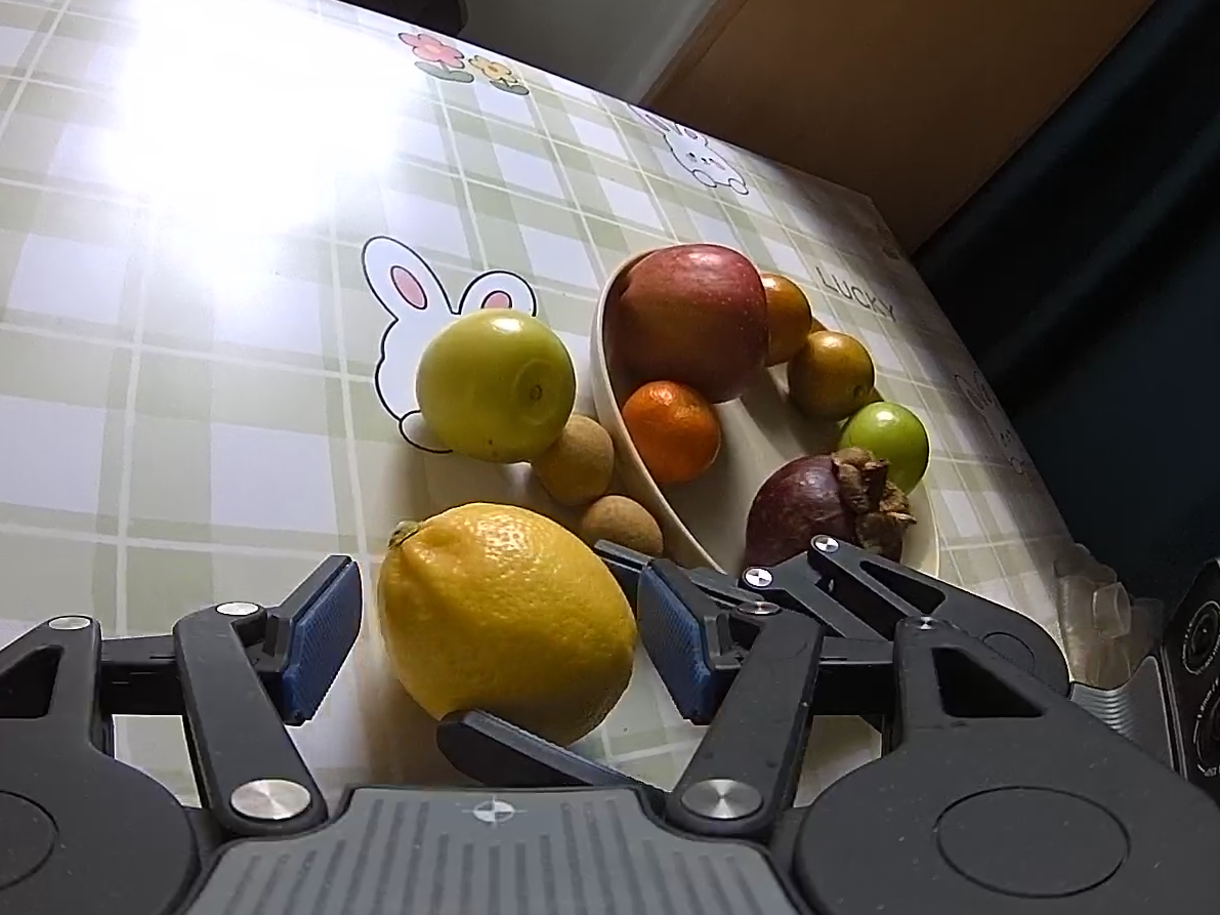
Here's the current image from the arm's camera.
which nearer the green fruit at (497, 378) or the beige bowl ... The green fruit.
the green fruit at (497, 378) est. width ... 47 mm.
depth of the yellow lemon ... 144 mm.
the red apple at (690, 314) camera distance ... 271 mm.
